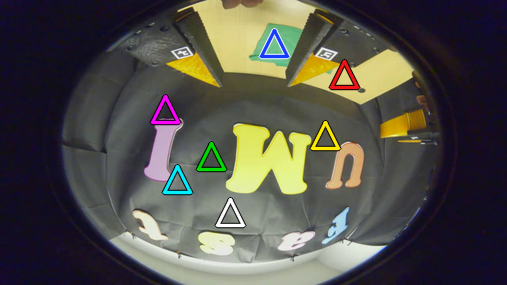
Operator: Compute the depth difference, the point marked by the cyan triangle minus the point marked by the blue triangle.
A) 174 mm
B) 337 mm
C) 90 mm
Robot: C
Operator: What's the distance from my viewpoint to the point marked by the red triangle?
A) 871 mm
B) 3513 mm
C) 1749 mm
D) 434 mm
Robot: D
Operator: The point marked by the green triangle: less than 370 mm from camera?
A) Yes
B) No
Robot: B
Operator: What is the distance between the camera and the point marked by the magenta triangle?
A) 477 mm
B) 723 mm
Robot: A
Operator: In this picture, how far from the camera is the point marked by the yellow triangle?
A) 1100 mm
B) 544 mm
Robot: B
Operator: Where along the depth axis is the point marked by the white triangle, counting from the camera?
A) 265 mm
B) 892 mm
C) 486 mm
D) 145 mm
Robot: C
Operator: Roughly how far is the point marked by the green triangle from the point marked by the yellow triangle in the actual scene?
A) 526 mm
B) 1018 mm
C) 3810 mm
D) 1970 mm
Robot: A
